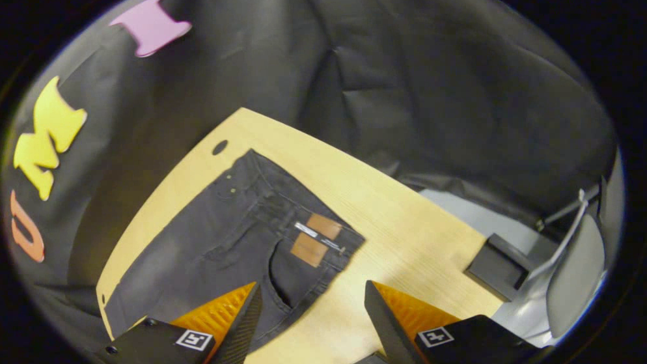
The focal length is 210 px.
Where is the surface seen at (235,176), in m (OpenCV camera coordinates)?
(-0.154, -0.014, 0.348)

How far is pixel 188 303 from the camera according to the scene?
0.688ft

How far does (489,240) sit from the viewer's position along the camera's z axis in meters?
0.164

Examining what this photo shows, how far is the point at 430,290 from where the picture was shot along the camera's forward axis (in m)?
0.162

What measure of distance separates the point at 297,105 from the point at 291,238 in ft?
1.850

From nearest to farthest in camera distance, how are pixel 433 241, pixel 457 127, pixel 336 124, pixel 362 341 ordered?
1. pixel 362 341
2. pixel 433 241
3. pixel 457 127
4. pixel 336 124

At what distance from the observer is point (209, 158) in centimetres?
44.4

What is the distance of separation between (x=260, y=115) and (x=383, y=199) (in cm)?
39.9

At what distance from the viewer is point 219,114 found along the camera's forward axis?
1.737 feet

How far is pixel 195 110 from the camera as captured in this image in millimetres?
481

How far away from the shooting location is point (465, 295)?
14.4cm

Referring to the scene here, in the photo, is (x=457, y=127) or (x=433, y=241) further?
(x=457, y=127)

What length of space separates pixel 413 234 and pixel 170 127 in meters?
0.630

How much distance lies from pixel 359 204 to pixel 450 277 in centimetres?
14.5

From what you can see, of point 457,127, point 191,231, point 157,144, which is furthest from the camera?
point 457,127

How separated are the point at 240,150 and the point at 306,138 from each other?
15.2 cm

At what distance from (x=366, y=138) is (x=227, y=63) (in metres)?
0.642

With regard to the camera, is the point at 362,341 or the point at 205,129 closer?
the point at 362,341

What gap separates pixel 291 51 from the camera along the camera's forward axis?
529mm

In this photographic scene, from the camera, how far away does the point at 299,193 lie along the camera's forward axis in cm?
27.3

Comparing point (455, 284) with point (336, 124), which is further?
point (336, 124)

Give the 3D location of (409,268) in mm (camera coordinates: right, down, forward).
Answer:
(90, 98, 184)

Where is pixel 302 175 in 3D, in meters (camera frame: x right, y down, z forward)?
(-0.032, -0.011, 0.313)
